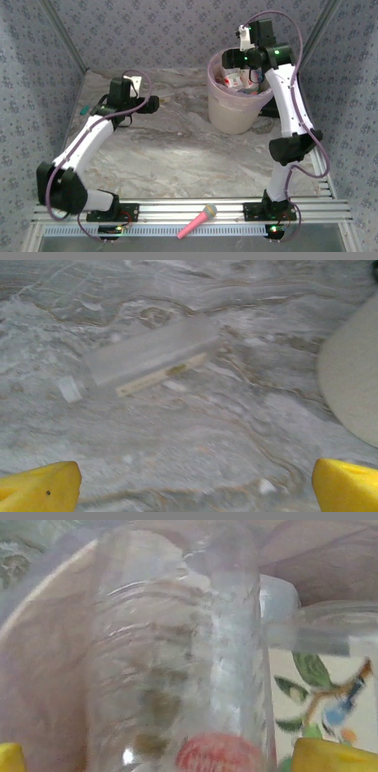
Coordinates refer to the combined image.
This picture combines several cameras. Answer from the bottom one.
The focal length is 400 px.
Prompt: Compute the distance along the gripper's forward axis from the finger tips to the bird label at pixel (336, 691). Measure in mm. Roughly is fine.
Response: 34 mm.

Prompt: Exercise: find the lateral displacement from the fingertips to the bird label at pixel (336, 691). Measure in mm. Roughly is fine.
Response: Right: 57 mm.

